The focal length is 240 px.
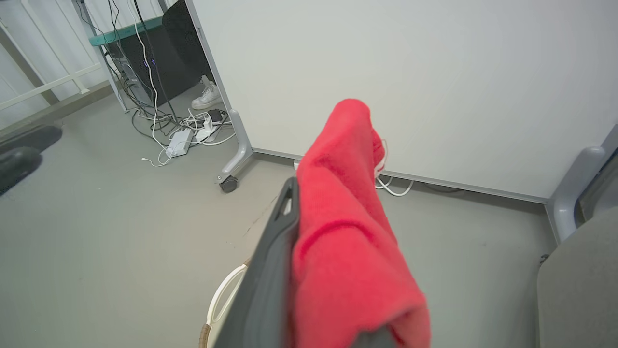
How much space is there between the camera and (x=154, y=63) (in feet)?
4.846

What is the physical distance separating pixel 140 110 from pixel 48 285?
4.360ft

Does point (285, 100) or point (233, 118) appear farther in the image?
point (233, 118)

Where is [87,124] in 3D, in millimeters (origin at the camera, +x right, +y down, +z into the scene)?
(-1628, -356, 1692)

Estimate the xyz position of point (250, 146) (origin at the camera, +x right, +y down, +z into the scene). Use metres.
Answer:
(-0.223, -0.102, 0.934)

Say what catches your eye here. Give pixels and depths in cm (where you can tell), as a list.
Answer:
- white basket handle (219,295)
- white shoe (207,98): 154.6 cm
- garment (347,232)

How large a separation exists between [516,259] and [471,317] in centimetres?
20.0

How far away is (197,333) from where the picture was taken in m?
0.527

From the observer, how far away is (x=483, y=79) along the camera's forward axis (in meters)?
0.461

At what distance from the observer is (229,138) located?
1.180 m

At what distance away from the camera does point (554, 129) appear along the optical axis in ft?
1.499

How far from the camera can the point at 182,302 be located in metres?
0.590

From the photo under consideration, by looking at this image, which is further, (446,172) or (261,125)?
(261,125)

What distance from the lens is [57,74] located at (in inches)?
77.56

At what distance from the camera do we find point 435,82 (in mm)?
504

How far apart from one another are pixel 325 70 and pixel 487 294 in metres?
0.641

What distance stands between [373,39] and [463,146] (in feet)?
1.092

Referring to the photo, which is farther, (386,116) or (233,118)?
(233,118)
